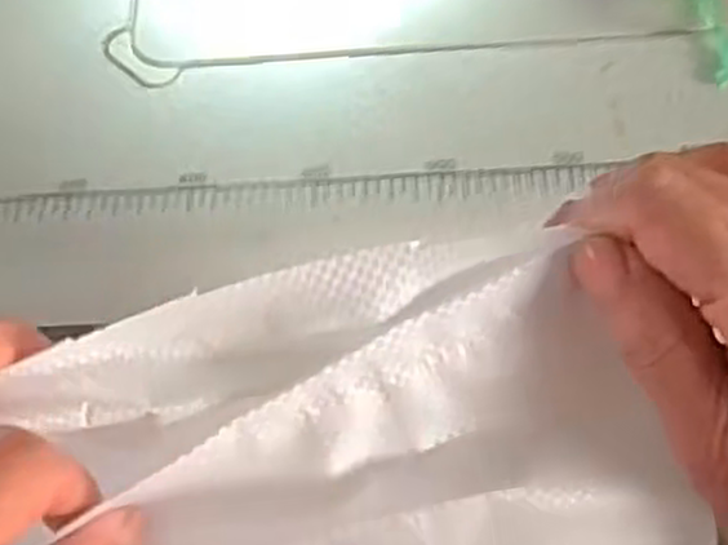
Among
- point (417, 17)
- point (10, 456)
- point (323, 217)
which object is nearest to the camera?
point (10, 456)

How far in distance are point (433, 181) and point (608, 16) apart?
0.356 ft

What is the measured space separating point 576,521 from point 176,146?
23.7cm

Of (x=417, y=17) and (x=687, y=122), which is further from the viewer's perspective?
(x=417, y=17)

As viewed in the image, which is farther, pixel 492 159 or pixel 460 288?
pixel 492 159

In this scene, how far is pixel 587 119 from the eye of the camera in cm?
39.9

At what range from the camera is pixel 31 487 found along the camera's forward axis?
22.3cm

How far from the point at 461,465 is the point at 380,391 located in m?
0.034

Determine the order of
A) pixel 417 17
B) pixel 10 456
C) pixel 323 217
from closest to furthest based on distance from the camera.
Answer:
pixel 10 456 < pixel 323 217 < pixel 417 17

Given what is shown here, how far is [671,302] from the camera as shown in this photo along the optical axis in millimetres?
215

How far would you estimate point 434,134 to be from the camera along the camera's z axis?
1.306 feet

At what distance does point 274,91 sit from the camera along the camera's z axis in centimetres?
41.5

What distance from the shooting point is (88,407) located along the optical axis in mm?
236

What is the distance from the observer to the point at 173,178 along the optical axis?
399mm

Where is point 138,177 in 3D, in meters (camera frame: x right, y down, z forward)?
(-0.091, -0.038, 0.401)

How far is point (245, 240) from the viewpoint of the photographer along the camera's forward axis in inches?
15.18

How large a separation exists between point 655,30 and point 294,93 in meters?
0.151

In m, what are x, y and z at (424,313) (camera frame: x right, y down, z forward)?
(0.014, 0.009, 0.229)

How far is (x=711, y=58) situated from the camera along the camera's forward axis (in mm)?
399

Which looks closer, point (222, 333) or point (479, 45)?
point (222, 333)

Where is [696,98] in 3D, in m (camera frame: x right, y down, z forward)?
(0.133, -0.069, 0.395)

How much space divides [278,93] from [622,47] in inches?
5.67

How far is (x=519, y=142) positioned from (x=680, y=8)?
0.091 meters
